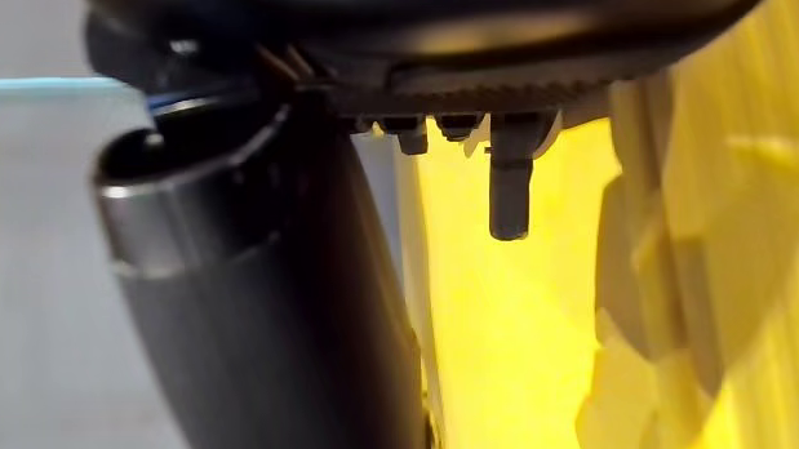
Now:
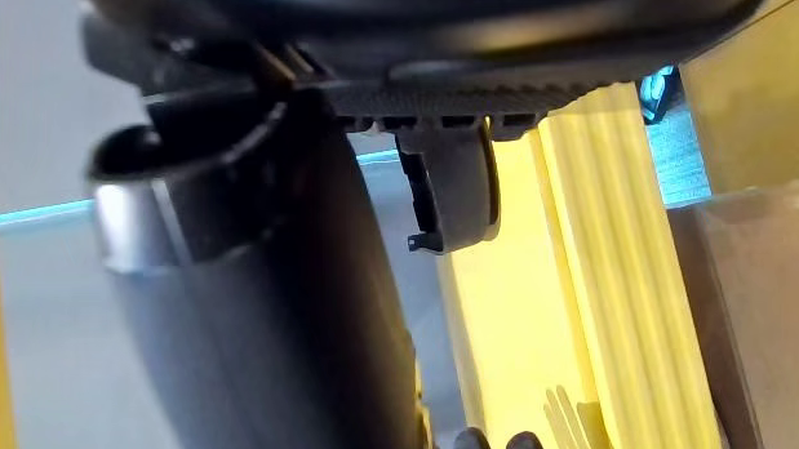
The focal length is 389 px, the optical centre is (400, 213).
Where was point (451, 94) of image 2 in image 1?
on the gripper
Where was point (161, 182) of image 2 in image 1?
on the gripper
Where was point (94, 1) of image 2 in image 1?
on the gripper
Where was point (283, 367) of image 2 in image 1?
on the gripper
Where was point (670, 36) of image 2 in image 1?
on the gripper
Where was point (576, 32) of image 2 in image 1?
on the gripper
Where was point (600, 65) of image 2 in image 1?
on the gripper
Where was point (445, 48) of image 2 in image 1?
on the gripper
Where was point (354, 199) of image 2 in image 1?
on the gripper
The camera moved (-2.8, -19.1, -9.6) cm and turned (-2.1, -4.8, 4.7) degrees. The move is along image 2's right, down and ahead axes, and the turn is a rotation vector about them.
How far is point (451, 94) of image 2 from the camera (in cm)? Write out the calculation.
Same point in image 1: it moves with the camera, so can't triangulate
Depth by eye ≈ 6.6 cm
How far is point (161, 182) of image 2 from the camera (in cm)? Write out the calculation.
Same point in image 1: it moves with the camera, so can't triangulate
Depth by eye ≈ 4.0 cm
